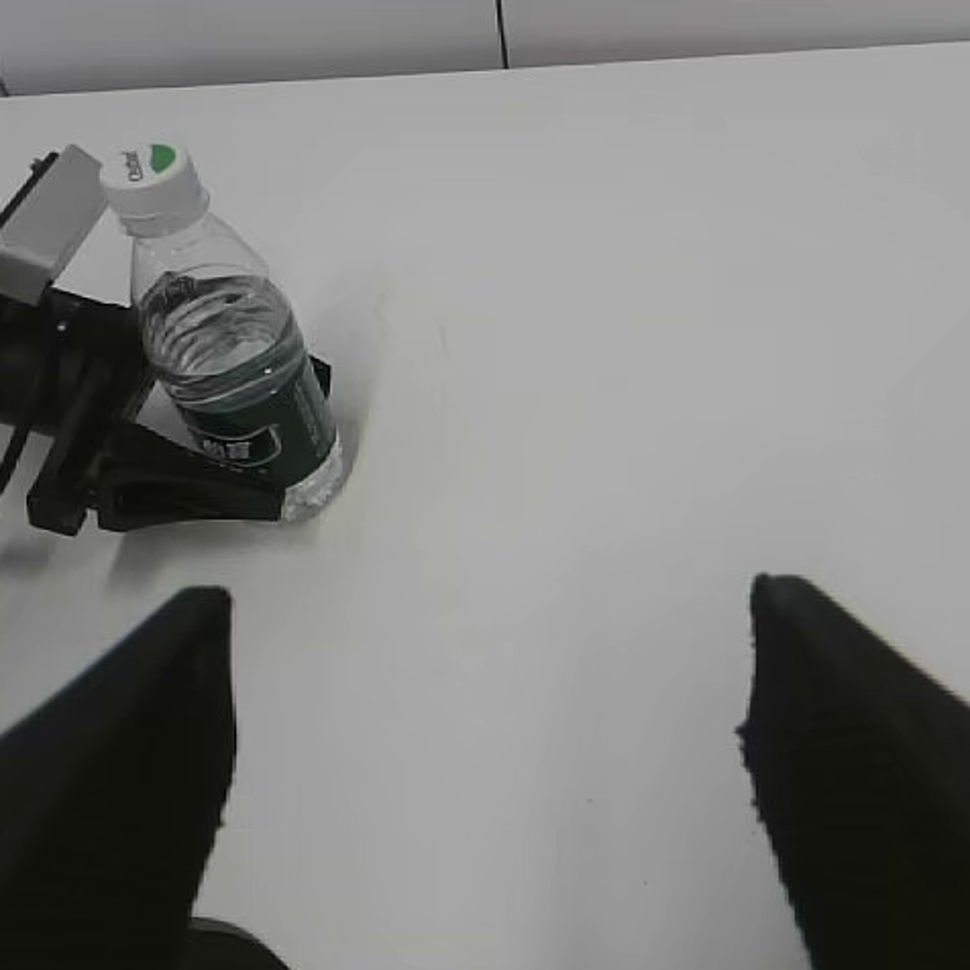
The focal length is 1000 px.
How far left/right must the TCP travel to sit in line with the bottle?
=> 0.098 meters left
How far ahead of the fingertips, along the gripper's axis, is the cap?
=> 0.247 meters
Operator check: the cap left or right of TCP?
=> left
Tell me whether the cap is above or below the gripper axis in the wrist view, and how far.
=> 0.013 meters up
